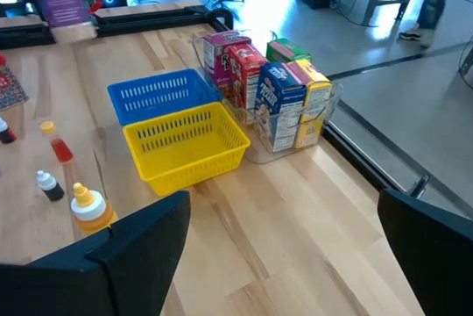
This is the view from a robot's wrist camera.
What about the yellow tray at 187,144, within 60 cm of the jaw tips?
Yep
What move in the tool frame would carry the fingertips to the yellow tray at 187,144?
Left: 13.6 cm; down: 8.8 cm; forward: 35.0 cm
